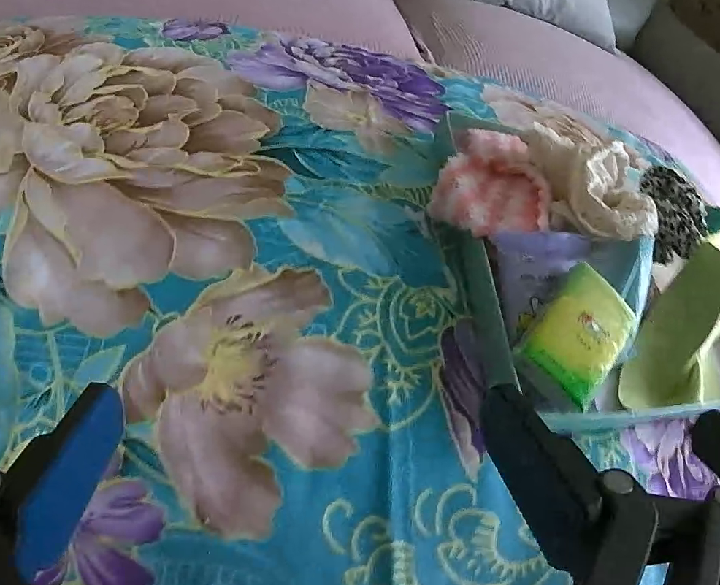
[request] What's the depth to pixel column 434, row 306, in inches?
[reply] The depth is 9.8in.
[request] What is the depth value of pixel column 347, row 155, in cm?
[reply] About 30.3cm from the camera.
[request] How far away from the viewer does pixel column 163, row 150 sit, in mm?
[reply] About 258mm.
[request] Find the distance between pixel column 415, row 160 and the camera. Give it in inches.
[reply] It's about 12.6in away.
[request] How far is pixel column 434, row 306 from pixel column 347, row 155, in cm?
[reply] Straight line: 12.6cm.
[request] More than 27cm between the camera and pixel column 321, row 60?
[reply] yes
